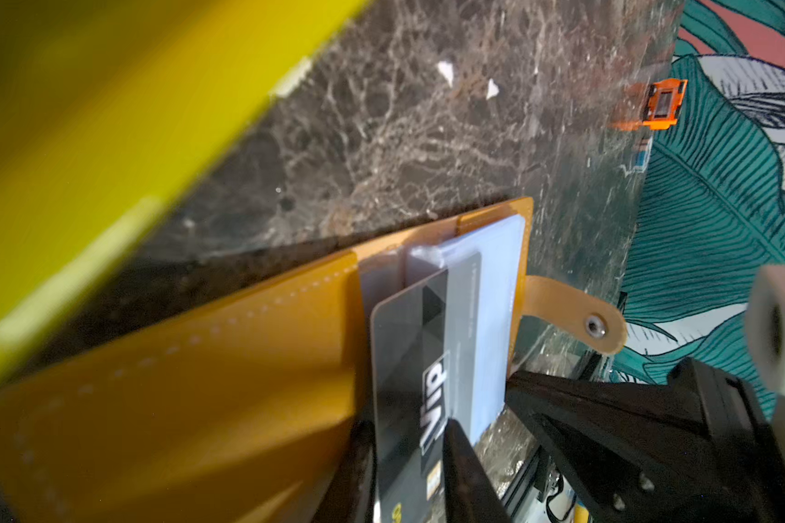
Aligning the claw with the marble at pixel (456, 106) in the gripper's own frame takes 1.8 cm to the right and 8.4 cm up.
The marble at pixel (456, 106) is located 9.9 cm from the end effector's fingertips.
